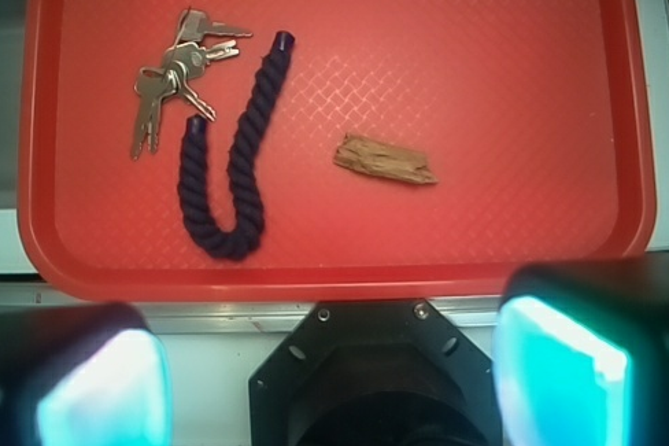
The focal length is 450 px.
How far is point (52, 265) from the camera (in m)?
0.269
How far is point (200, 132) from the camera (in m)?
0.277
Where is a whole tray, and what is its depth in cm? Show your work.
Position in the image: (469, 41)
Endpoints: (24, 84), (642, 67)
Size in pixels = √((642 − 24)² + (84 − 67)²) = 618 px
Physical size ≈ 39.7 cm
Depth = focal length × physical size ÷ size in pixels = 450 × 39.7 ÷ 618 = 28.9 cm
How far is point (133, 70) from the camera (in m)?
0.289
